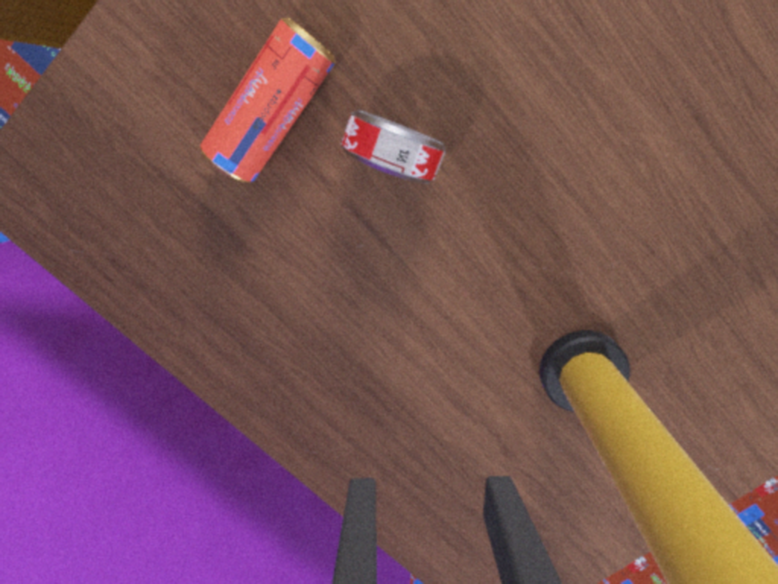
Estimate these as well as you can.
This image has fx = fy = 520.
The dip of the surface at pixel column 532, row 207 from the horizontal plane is 0°.
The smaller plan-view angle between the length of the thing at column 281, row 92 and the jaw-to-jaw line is 52°.
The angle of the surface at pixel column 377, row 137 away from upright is 69°.
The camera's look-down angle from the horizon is 70°.
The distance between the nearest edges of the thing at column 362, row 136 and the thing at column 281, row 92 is 0.037 metres.
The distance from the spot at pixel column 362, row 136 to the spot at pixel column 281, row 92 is 0.078 metres.
